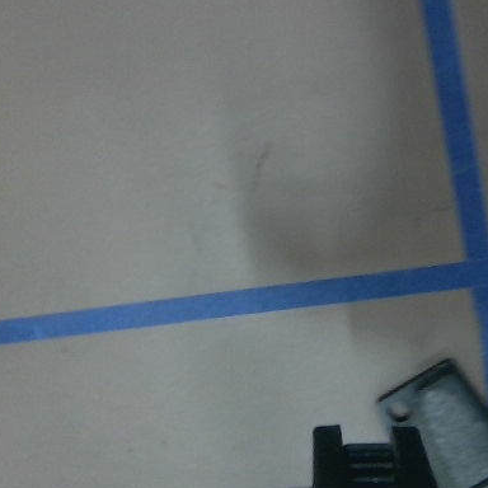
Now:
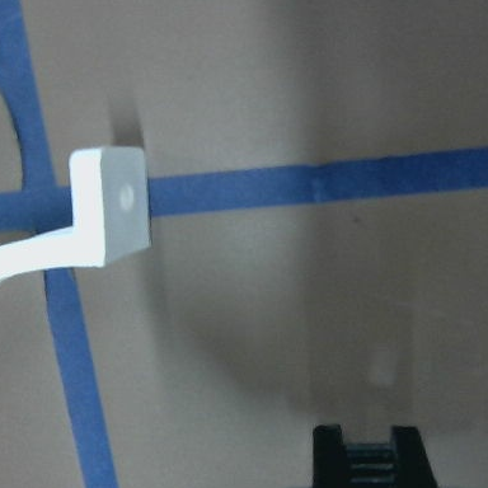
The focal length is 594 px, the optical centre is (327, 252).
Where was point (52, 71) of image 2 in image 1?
out of view
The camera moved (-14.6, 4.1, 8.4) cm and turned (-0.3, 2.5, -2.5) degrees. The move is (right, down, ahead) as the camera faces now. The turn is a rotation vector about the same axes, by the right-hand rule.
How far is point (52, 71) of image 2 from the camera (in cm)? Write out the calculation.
Same point in image 1: out of view, so can't triangulate
Estimated depth ≈ 14.7 cm
